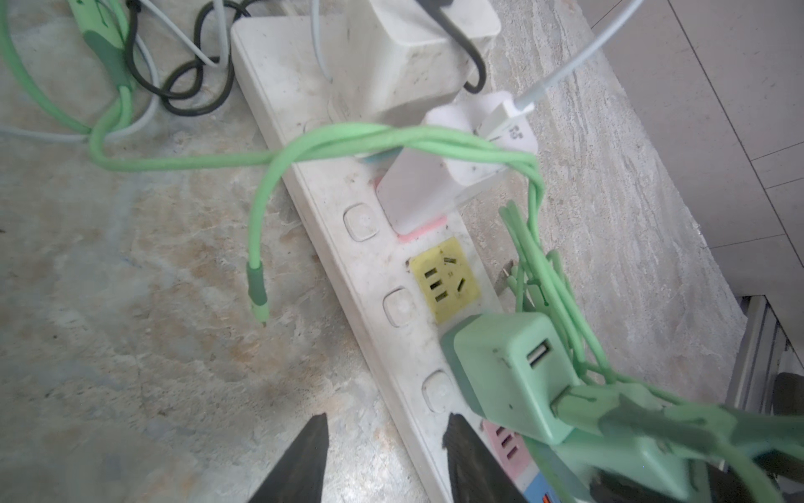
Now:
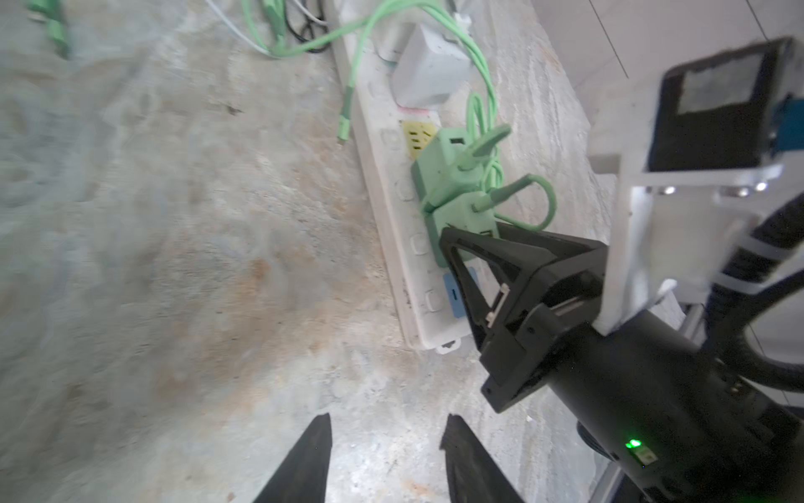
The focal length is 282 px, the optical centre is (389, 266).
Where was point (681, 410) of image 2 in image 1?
moved
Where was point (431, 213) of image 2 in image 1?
moved
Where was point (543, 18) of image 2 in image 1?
out of view
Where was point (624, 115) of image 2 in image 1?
moved
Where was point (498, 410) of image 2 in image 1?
out of view
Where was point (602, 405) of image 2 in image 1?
moved
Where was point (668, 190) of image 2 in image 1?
out of view
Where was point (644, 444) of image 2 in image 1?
moved
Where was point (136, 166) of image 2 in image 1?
out of view
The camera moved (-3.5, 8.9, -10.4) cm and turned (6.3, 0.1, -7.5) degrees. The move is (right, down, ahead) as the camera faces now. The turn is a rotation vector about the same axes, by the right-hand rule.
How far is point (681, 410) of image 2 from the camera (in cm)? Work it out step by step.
Same point in image 1: it moved, so can't triangulate
Estimated depth ≈ 10.0 cm
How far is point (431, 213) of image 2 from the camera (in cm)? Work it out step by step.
Same point in image 1: it moved, so can't triangulate
Estimated depth ≈ 21.6 cm
